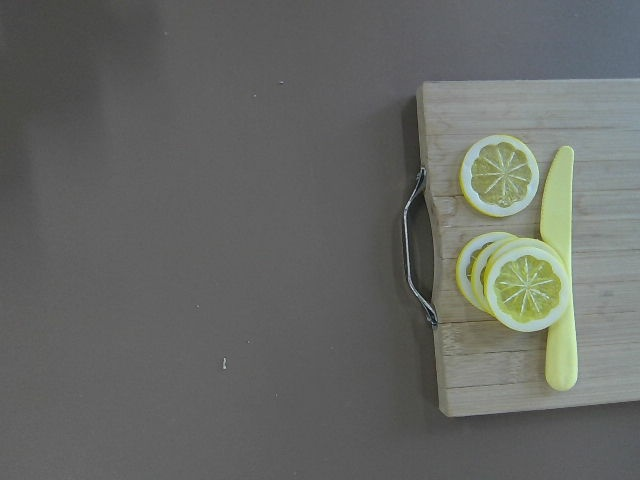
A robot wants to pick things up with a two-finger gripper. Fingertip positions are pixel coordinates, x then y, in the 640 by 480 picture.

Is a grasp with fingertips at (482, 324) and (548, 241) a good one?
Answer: Yes

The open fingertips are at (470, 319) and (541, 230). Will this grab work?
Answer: Yes

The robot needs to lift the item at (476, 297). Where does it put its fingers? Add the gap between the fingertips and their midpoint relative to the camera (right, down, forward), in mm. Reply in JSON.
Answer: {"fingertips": [[512, 219], [516, 346]], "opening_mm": 88, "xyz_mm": [136, 27, 325]}

